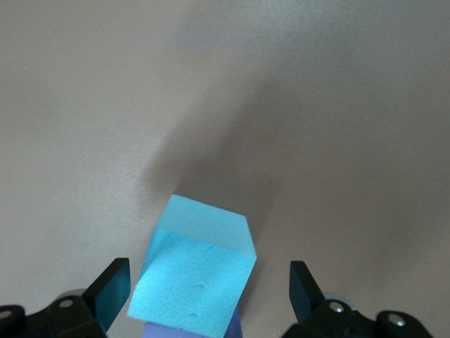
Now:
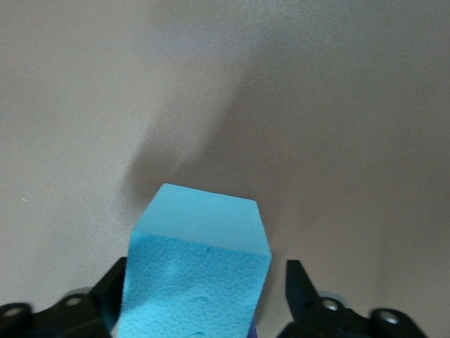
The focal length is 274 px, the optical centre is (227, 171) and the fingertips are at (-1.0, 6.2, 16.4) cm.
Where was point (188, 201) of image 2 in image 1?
[193, 211]
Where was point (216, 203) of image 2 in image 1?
[215, 215]
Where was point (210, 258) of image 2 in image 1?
[211, 254]
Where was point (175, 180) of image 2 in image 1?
[185, 188]
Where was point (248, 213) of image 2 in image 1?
[239, 224]
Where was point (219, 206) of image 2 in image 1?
[217, 217]
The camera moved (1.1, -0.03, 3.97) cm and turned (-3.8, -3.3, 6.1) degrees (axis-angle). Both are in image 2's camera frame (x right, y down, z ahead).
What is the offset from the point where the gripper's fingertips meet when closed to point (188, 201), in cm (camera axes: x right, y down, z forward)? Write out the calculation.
Match in image 1: (193, 211)
Lens distortion: small
Without the rotation = (193, 211) rotated by (3.8, 3.3, -6.1) degrees = (213, 195)
Parallax in x = 213 - 188 = 25 px
Pixels from centre = 213 - 227 = -14 px
Depth = (focal length · move right - pixels from centre · move ahead) / parallax = (274 · 1.1 - (-14) · 3.97) / 25 = (301.4 - (-55.58)) / 25 = 356.98 / 25 = 14.3 cm
Right of the camera = (x - centre x) · depth / focal length = (188 - 227) · 14.3 / 274 = -2.0 cm
Down from the camera = (y - centre y) · depth / focal length = (201 - 171) · 14.3 / 274 = 1.6 cm
Offset = (right, down, depth) - fingertips = (-2.0, 1.6, 14.3) - (-1.0, 6.2, 16.4) = (-1.0, -4.6, -2.1) cm
Would closing now pinch that exact spot? no
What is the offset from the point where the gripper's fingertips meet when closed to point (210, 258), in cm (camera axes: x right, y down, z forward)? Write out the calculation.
Match in image 1: (211, 254)
Lens distortion: small
Without the rotation = (211, 254) rotated by (3.8, 3.3, -6.1) degrees = (235, 235)
Parallax in x = 235 - 210 = 25 px
Pixels from centre = 235 - 227 = 8 px
Depth = (focal length · move right - pixels from centre · move ahead) / parallax = (274 · 1.1 - 8 · 3.97) / 25 = (301.4 - 31.76) / 25 = 269.64 / 25 = 10.8 cm
Right of the camera = (x - centre x) · depth / focal length = (210 - 227) · 10.8 / 274 = -0.7 cm
Down from the camera = (y - centre y) · depth / focal length = (258 - 171) · 10.8 / 274 = 3.4 cm
Offset = (right, down, depth) - fingertips = (-0.7, 3.4, 10.8) - (-1.0, 6.2, 16.4) = (0.3, -2.8, -5.6) cm
Would closing now pinch that exact spot? no
